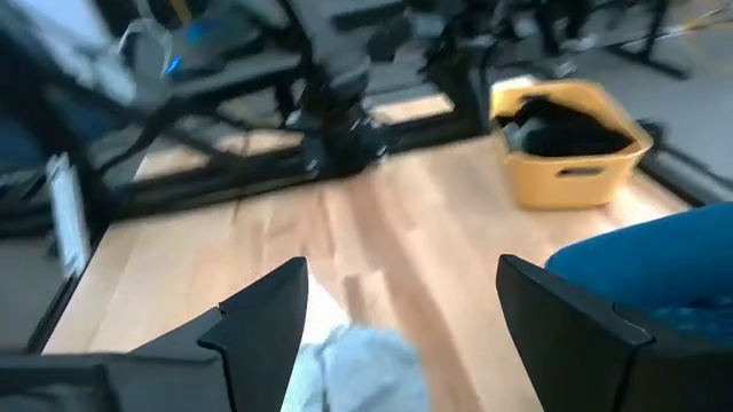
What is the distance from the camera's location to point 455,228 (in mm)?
447

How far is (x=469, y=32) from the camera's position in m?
0.307

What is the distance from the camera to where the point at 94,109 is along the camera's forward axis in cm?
45.4

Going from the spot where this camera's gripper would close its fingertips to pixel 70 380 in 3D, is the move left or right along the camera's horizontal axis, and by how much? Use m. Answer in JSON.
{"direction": "left", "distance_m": 0.039}

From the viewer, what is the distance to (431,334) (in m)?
0.340

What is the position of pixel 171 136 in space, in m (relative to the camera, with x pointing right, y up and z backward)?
(-0.274, 0.094, -0.495)

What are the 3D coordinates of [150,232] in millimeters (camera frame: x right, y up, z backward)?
(-313, -37, -512)

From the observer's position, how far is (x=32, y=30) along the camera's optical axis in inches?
16.43

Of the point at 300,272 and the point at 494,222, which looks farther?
the point at 494,222

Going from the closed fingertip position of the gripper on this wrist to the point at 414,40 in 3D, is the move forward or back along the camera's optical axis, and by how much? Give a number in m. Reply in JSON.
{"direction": "forward", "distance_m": 0.161}

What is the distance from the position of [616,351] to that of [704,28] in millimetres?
4534

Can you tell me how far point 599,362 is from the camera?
6.5cm

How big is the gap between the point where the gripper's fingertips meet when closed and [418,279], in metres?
0.291

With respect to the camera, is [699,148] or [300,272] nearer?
[300,272]

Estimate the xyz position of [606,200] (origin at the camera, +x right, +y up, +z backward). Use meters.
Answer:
(0.275, 0.007, -0.440)

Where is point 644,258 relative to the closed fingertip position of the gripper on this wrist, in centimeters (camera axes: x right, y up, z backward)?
(17.0, -1.6, -13.8)

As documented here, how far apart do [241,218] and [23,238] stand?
33.2cm

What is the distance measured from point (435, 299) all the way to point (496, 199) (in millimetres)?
179

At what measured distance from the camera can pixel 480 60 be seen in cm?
31.8

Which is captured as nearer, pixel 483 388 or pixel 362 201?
pixel 483 388

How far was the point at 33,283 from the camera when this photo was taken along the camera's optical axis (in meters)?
0.460

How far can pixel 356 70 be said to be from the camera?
506 mm

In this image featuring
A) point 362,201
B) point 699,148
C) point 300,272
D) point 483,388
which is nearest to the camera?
point 300,272

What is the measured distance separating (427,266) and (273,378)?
0.339 meters

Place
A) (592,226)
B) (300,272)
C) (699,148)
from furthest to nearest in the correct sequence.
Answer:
(699,148)
(592,226)
(300,272)

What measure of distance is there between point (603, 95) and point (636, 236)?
343mm

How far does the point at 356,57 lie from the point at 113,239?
421 millimetres
